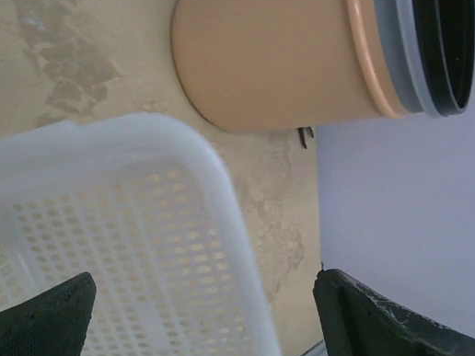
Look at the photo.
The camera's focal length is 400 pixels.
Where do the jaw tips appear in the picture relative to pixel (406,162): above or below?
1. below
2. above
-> 1
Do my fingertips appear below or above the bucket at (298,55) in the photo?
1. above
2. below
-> 2
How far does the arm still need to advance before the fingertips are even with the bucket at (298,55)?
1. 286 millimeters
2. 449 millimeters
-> 1
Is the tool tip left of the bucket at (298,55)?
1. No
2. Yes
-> 2
